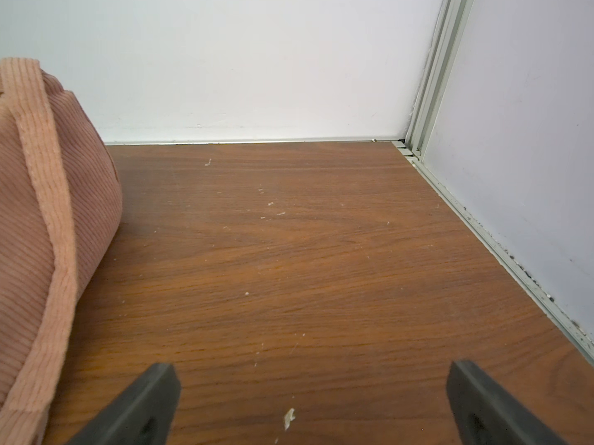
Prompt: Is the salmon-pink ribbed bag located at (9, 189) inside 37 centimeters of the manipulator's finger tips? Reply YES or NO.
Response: YES

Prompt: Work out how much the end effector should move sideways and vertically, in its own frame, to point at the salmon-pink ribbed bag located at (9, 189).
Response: left by 18.1 centimeters, up by 2.4 centimeters

